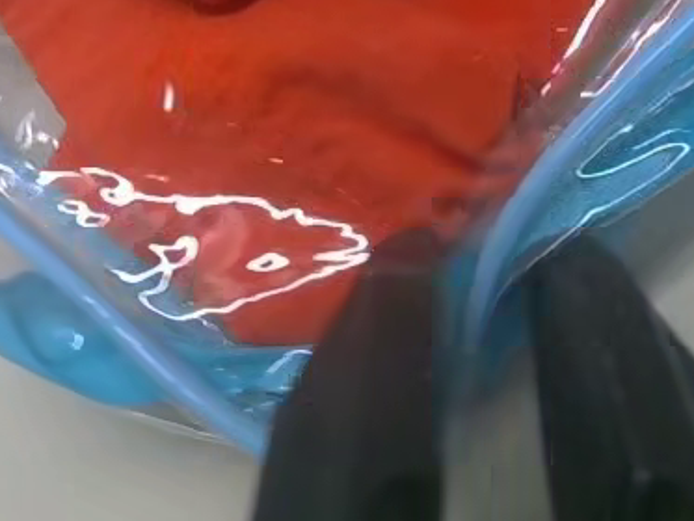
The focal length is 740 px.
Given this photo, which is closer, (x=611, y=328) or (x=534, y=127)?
(x=611, y=328)

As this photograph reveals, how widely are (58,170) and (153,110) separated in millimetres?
23

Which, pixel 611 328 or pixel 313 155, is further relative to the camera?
pixel 313 155

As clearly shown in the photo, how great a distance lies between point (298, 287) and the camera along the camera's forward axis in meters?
0.108

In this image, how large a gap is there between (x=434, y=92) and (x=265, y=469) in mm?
58

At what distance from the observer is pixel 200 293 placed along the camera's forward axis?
118 millimetres

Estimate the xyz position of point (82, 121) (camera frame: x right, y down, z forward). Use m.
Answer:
(-0.046, -0.025, 0.134)

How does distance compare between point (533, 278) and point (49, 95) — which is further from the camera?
point (49, 95)

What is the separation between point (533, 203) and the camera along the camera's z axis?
0.085 metres

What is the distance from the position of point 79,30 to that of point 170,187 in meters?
0.038

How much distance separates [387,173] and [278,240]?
20mm

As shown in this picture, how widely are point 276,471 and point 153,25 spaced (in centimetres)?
9.0

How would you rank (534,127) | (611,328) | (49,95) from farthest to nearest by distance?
(49,95)
(534,127)
(611,328)

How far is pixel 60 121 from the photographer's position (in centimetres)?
14.0

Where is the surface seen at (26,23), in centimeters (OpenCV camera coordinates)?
(-6.0, -4.5, 14.3)

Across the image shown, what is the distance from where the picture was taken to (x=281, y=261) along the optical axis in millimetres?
112

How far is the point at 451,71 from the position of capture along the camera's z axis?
0.101 m

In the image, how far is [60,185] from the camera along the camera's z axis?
0.443 feet

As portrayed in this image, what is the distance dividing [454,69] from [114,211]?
0.208 feet

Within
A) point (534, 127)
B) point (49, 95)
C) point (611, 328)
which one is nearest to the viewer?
point (611, 328)

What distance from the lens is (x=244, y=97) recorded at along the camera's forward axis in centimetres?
11.4

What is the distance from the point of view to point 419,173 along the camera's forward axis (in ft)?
0.335

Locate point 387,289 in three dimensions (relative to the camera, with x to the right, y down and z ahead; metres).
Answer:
(0.004, 0.003, 0.075)
